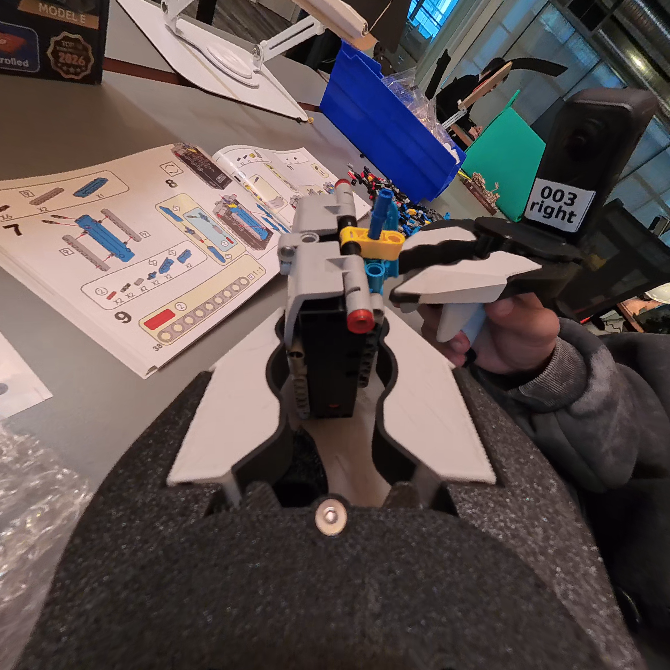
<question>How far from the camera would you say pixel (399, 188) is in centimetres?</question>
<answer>55.2</answer>
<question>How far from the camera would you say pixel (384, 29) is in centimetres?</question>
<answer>42.1</answer>
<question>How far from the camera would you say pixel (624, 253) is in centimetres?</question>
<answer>117.0</answer>
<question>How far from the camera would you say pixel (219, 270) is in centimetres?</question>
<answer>19.2</answer>
